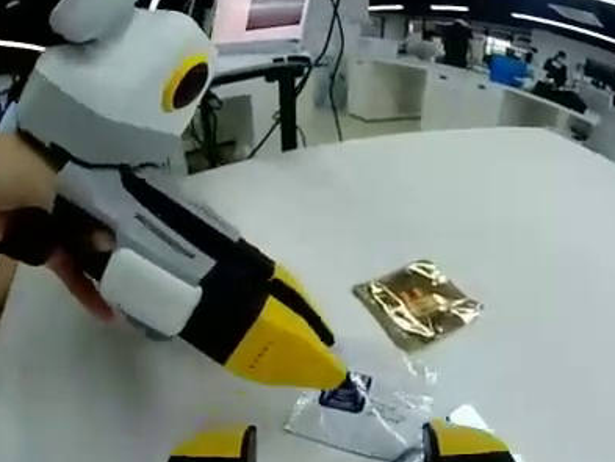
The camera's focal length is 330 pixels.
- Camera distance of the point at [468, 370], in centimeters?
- Roughly 15.3 centimeters from the viewpoint.
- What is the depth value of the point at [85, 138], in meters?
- 0.093 meters or so.
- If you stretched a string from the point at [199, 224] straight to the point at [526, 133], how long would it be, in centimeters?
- Around 81.4 centimeters, point to point.
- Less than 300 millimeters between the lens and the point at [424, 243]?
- yep
